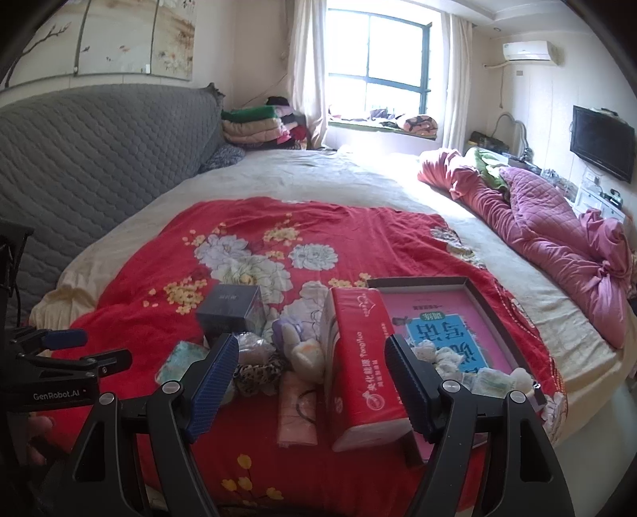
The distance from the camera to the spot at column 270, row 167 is 1.235 metres.
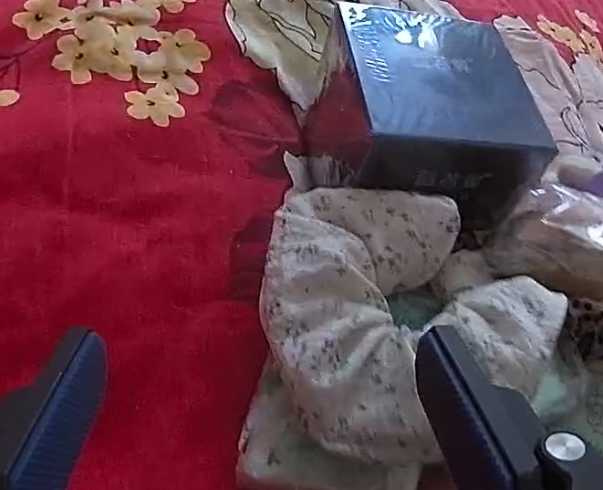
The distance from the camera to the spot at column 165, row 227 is 0.196 metres.
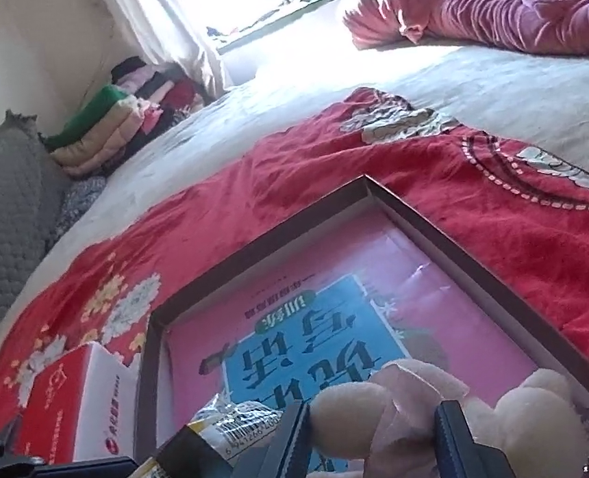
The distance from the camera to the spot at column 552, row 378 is 0.124 metres.
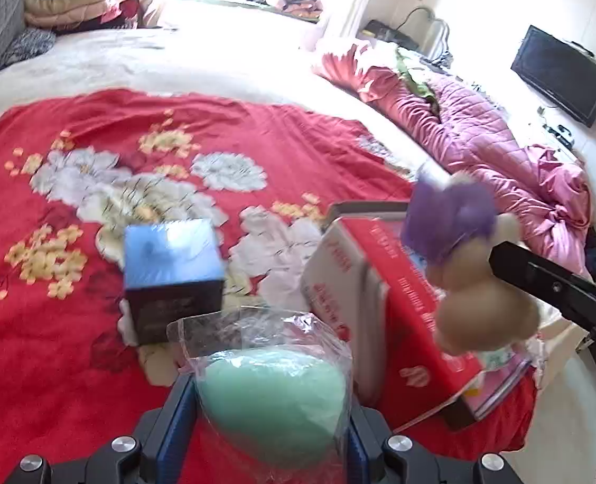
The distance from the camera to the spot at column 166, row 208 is 0.355 metres.
